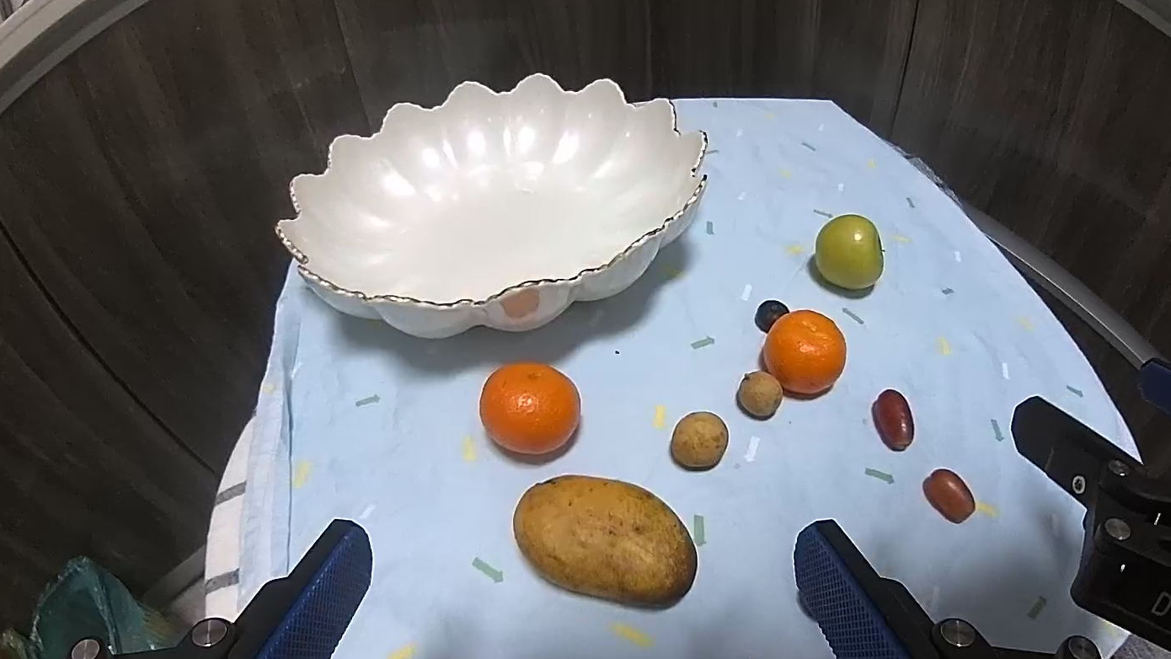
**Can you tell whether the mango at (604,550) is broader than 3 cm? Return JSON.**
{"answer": true}

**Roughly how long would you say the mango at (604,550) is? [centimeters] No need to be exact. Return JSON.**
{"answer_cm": 7}

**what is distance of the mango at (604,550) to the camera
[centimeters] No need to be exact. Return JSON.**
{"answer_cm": 19}

